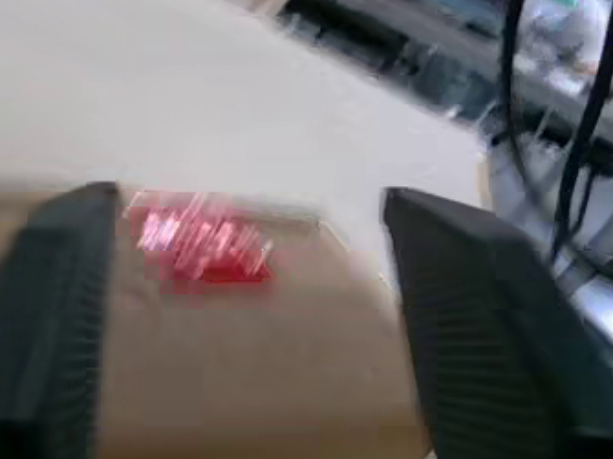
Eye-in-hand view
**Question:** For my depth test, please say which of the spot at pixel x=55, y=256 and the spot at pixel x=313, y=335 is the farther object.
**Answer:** the spot at pixel x=313, y=335

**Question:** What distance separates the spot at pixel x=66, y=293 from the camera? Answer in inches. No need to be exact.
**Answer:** approximately 3 inches

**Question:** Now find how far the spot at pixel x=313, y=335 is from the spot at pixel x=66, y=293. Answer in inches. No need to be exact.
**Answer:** approximately 6 inches

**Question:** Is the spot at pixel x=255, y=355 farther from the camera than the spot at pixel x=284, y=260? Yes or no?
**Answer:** no

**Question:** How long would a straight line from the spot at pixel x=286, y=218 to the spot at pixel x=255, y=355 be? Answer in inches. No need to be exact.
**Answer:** approximately 3 inches

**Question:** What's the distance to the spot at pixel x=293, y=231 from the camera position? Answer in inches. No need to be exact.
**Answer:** approximately 10 inches

